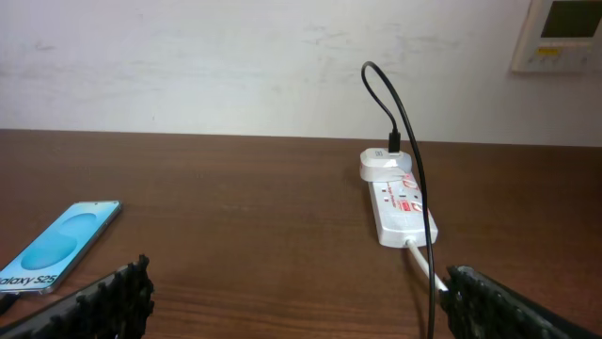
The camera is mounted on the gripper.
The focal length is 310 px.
What is the lateral distance, with direction, from the gripper tips to the phone seen at (x=34, y=273), in inches? Count right as positive.
-10.6
Which way should I jog the tool to line it up with the white elongated power strip seen at (x=396, y=196), left or right?
right
I need the approach-axis distance from the fingertips to the phone seen at (x=34, y=273). Use inches.
6.4
Project the fingertip-to-white elongated power strip seen at (x=396, y=196) vector onto the approach axis: how long is it, in inches?
10.7
